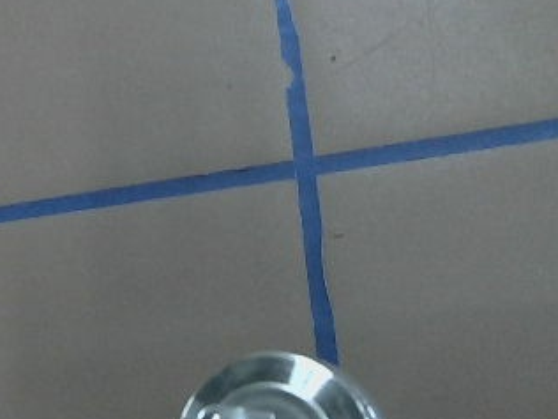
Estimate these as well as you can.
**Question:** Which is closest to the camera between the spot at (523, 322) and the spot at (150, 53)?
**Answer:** It looks like the spot at (523, 322) is nearer.

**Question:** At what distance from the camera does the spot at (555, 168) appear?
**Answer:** I'd say 39.7cm.

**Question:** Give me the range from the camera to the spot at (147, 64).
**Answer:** Looks like 44.1cm.

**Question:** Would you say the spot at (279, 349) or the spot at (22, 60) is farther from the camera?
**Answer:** The spot at (22, 60), I'd say.

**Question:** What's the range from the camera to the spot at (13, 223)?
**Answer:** Estimated at 41.7cm.

